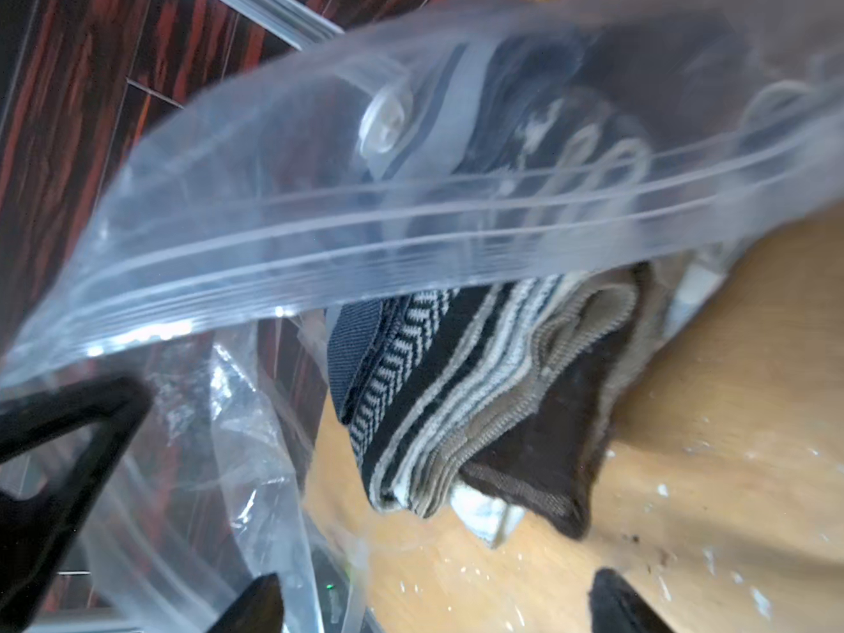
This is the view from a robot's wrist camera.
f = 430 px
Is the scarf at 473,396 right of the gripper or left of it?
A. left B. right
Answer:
B
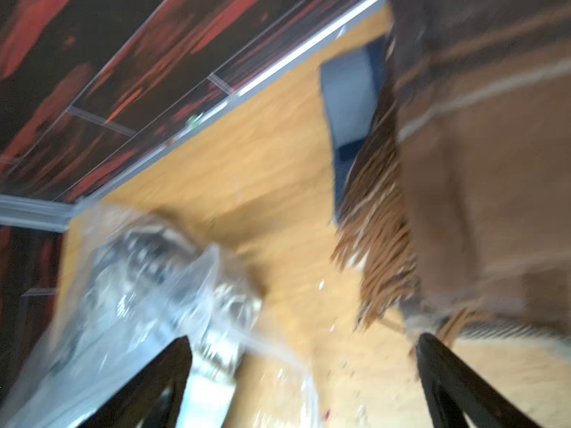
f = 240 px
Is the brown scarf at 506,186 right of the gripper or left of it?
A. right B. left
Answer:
A
